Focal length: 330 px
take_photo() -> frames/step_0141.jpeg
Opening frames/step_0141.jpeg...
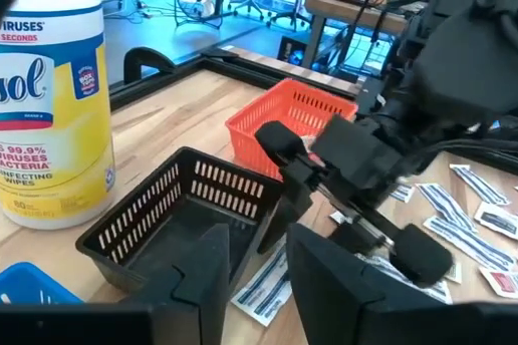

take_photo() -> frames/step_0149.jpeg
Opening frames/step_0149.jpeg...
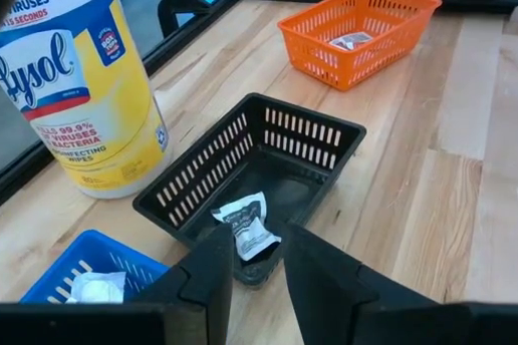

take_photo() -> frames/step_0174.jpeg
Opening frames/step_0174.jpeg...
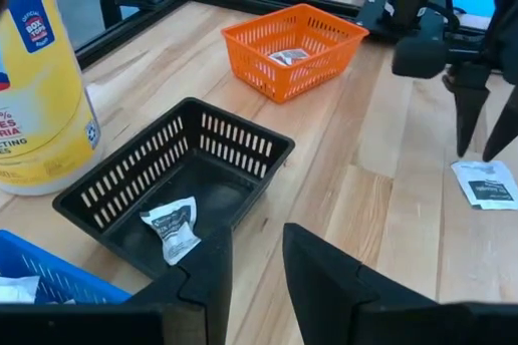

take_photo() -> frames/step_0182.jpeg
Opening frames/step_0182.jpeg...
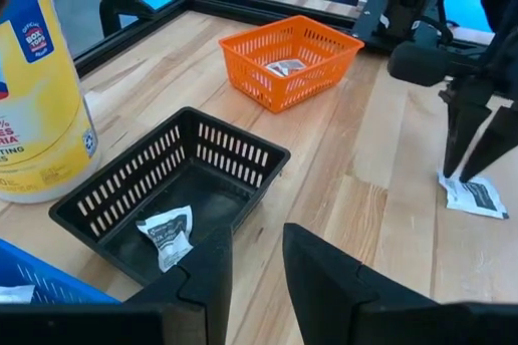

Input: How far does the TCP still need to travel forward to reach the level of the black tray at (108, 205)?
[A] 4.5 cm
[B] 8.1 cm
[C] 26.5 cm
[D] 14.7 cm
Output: D
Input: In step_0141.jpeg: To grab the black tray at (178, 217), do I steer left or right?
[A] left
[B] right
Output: A
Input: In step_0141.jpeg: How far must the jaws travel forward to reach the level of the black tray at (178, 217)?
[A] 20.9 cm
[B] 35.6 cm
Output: A
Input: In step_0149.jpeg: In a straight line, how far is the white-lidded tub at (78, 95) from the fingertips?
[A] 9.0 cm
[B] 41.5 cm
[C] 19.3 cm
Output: C
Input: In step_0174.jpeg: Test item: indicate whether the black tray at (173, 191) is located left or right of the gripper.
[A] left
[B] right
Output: A
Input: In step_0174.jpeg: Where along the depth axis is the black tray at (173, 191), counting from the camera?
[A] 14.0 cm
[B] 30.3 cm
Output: B
